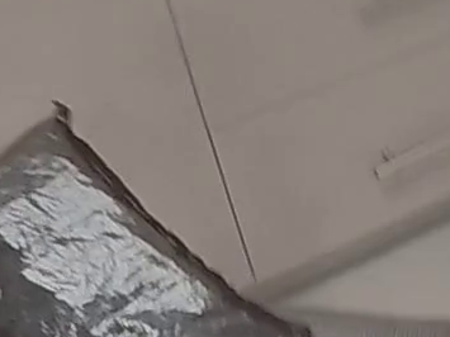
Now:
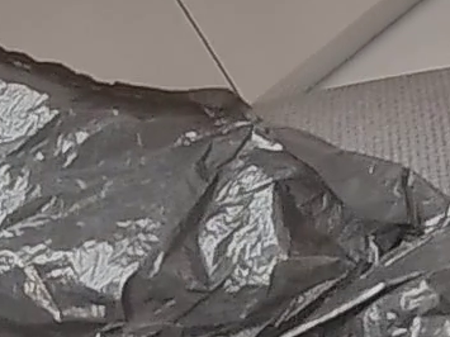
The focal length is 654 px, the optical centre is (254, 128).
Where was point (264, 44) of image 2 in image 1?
[284, 241]
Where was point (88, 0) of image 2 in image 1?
[159, 174]
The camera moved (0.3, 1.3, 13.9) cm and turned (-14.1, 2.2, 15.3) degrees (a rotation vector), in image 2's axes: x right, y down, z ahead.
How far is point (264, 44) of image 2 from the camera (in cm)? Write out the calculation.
Same point in image 1: (284, 241)
Lens distortion: small
Without the rotation = (284, 241) rotated by (14.1, -2.2, -15.3) degrees = (266, 72)
Shift in y = 72 - 44 = 28 px
Pixels from centre = 72 - 128 = -56 px
Depth = (focal length * move down - pixels from centre * move ahead) / shift = (654 * 1.3 - (-56) * 13.9) / 28 = (850.2 - (-778.4)) / 28 = 1628.6 / 28 = 58.2 cm
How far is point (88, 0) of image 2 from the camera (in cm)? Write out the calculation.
Same point in image 1: (159, 174)
Lens distortion: too large to triangulate
Estimated depth ≈ 46.5 cm
